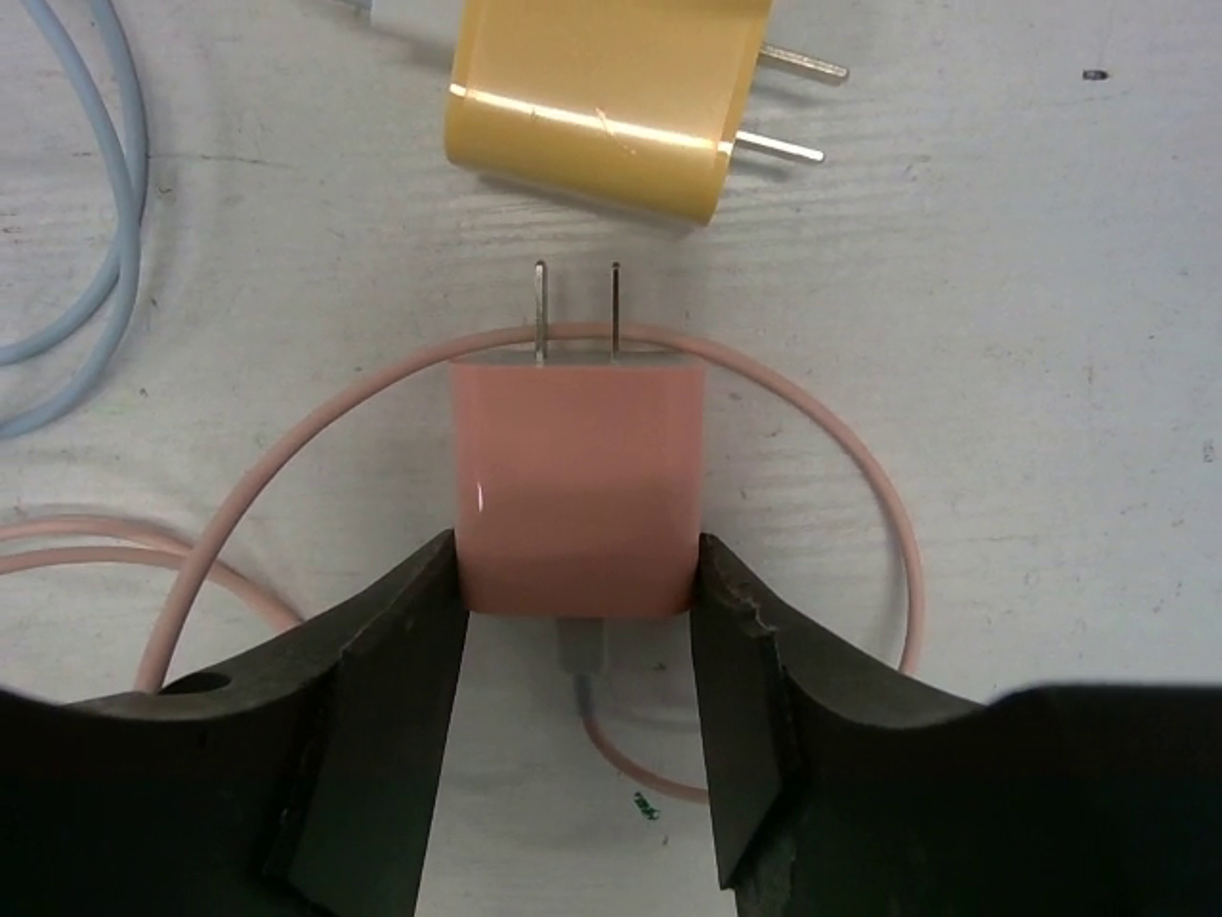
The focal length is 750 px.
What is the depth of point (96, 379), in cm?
14.2
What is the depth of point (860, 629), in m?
0.155
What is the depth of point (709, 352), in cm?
14.0
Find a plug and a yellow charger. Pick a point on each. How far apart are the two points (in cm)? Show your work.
Plug: at (579, 447), depth ≈ 12.0 cm
Yellow charger: at (604, 100), depth ≈ 10.5 cm
Gap in the image plane ≈ 4.9 cm
Depth gap = 12.0 − 10.5 = 1.5 cm
Distance = √(gap in the image plane² + depth gap²) = √(4.9² + 1.5²) = 5.1 cm
